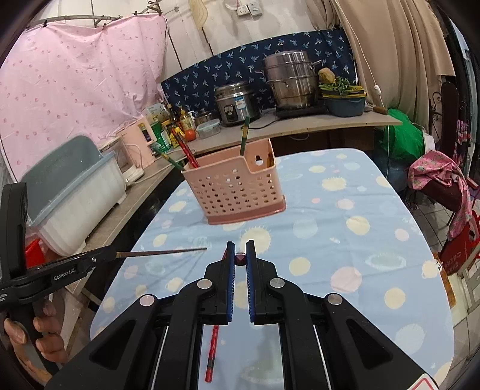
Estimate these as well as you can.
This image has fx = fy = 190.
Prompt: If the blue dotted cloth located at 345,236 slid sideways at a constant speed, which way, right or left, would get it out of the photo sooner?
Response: right

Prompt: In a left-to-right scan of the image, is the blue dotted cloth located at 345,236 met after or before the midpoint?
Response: after

